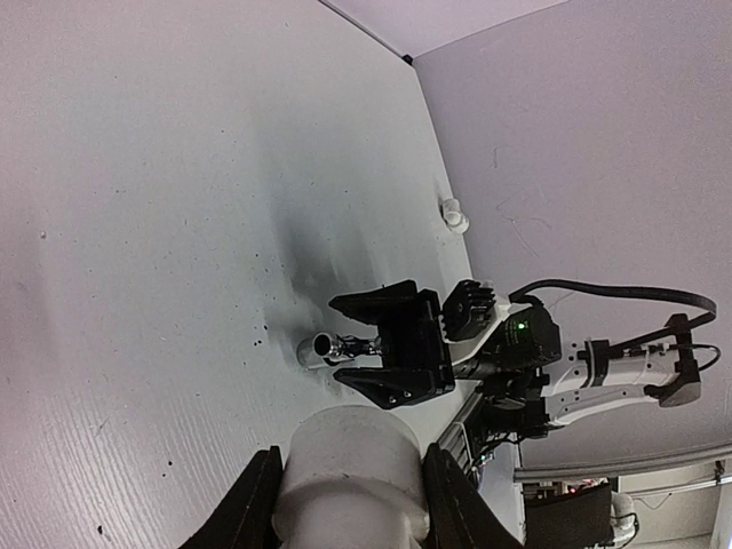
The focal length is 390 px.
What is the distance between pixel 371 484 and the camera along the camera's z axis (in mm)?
72

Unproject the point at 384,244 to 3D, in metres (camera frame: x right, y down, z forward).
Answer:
(0.038, -0.031, 0.518)

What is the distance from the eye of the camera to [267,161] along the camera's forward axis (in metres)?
0.36

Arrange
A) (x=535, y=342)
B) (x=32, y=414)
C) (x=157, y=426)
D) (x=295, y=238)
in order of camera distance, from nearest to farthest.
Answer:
(x=32, y=414), (x=157, y=426), (x=535, y=342), (x=295, y=238)

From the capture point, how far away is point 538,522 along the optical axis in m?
1.17

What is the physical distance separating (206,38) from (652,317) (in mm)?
883

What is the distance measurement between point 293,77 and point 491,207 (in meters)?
0.54

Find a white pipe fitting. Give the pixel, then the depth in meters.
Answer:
(352, 463), 0.077 meters

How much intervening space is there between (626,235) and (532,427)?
0.43 m

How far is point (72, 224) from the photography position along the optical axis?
19.5 centimetres

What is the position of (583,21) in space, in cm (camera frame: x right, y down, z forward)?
(49.5, -53.7, 63.1)

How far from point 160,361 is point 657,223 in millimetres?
844

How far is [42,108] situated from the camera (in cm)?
18.1

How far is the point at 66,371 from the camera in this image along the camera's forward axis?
17.6cm

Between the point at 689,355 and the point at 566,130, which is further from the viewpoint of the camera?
the point at 566,130

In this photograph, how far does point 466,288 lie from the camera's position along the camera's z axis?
29.4 cm

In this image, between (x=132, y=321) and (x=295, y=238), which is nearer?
(x=132, y=321)

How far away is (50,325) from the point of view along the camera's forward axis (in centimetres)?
17.4
